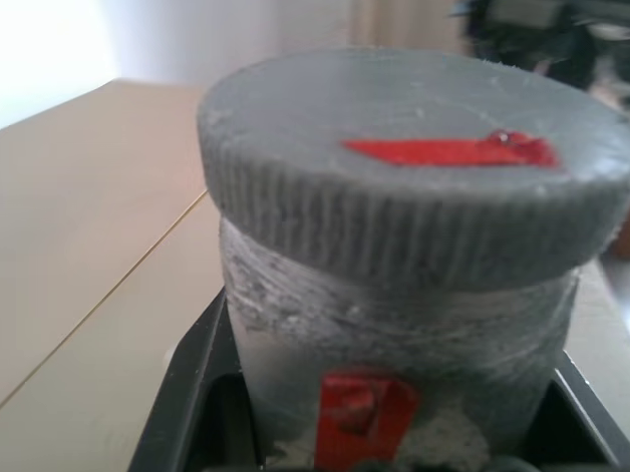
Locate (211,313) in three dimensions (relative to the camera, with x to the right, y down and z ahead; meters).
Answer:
(-0.019, 0.015, 0.074)

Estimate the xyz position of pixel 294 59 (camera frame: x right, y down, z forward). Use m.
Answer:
(-0.004, -0.033, 0.073)

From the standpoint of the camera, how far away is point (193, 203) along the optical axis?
0.400 meters

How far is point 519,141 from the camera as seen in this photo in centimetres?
5.1

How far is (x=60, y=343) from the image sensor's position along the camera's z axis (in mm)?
259

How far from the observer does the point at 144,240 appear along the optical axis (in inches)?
13.77

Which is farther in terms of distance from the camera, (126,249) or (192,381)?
(126,249)

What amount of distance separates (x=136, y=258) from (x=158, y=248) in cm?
1.9

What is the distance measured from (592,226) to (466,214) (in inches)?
0.63

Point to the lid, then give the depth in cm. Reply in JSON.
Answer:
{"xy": [414, 167], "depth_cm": 4.7}

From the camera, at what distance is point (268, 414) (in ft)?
0.197

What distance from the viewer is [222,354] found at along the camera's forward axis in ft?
0.208

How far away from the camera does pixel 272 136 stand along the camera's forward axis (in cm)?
5.2

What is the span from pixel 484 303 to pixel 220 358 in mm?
41

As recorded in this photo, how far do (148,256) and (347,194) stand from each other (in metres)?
0.322

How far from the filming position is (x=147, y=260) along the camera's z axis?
32.8 centimetres

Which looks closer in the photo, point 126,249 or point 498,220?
point 498,220
